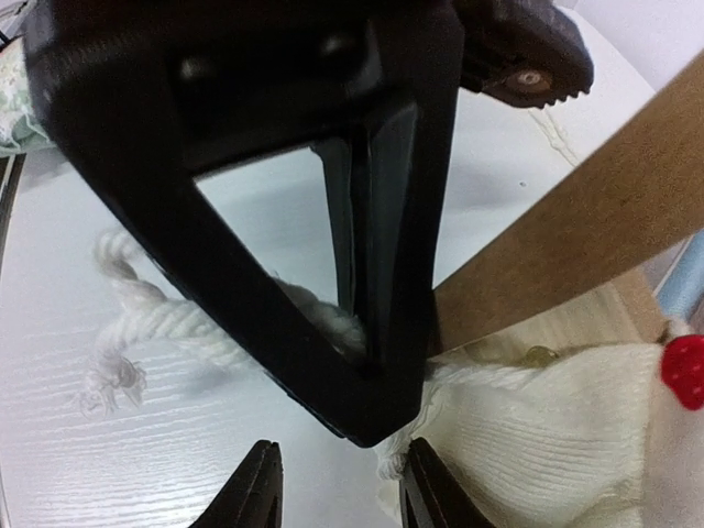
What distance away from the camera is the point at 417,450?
83 mm

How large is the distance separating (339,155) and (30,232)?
8.17 inches

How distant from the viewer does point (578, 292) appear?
0.161ft

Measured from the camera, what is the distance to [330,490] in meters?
0.139

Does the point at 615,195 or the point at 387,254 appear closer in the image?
the point at 615,195

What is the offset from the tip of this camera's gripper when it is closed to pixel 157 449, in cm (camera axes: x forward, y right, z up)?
(4.3, -8.0, -2.7)

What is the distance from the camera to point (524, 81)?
10.8cm

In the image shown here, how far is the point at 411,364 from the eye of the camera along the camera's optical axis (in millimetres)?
76

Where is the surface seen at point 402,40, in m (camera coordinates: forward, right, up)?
(0.053, 0.009, 0.036)

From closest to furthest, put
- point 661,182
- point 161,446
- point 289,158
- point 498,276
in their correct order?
point 661,182 → point 498,276 → point 161,446 → point 289,158

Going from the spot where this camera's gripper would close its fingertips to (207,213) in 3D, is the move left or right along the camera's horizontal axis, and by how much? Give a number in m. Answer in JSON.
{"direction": "left", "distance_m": 0.018}

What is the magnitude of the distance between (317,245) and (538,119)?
8.71 inches

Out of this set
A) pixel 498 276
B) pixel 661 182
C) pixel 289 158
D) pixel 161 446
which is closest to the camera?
pixel 661 182

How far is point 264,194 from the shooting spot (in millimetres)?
199

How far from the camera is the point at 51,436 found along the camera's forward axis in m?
0.128

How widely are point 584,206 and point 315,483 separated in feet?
0.473

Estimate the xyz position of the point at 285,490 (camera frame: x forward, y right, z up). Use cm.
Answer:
(13.7, -2.4, -9.4)

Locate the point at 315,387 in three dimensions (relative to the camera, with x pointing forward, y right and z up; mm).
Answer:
(66, -5, -22)

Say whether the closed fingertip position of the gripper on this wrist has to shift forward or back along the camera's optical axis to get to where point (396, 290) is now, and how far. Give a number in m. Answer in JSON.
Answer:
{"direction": "back", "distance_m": 0.024}

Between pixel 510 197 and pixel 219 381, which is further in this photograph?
pixel 510 197

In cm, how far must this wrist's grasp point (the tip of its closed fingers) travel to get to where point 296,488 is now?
6.4

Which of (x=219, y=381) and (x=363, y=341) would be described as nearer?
(x=363, y=341)

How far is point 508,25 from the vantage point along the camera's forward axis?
0.079m

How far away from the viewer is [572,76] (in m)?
0.097

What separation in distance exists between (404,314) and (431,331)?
13 mm

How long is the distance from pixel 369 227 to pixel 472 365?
42 millimetres

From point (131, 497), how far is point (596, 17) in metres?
0.792
